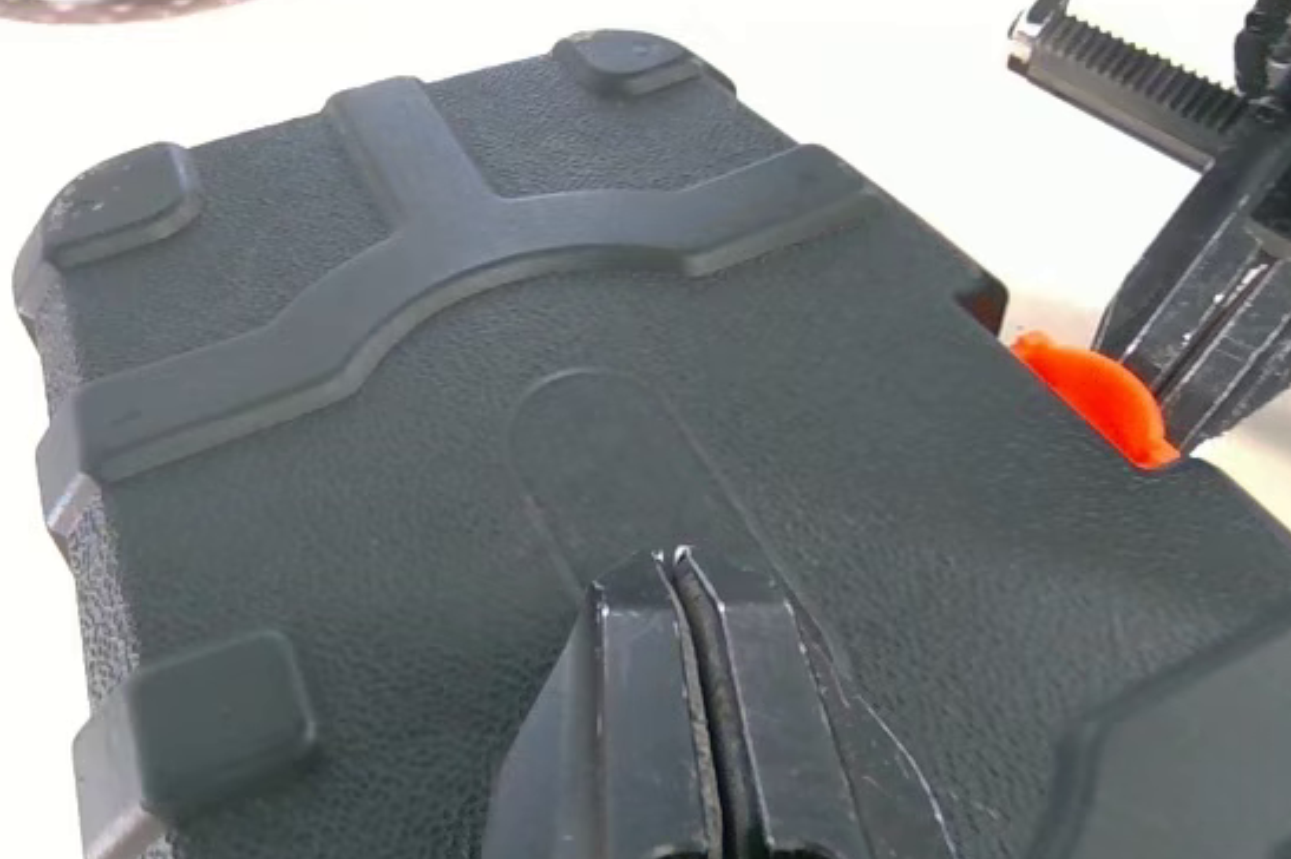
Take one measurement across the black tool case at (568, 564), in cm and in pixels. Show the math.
Actual size ≈ 15.5 cm
Edges: (78, 591), (1280, 527)
Size in the image = √((1280 − 78)² + (591 − 527)²) = 1204 px
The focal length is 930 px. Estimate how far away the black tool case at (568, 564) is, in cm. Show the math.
Depth = focal length × actual size ÷ size in the image = 930 × 15.5 ÷ 1204 = 12.0 cm
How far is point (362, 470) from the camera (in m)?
0.12
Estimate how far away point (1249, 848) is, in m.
0.09
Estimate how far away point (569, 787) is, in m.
0.06
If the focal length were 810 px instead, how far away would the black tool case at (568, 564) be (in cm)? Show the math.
Depth = focal length × actual size ÷ size in the image = 810 × 15.5 ÷ 1204 = 10.4 cm
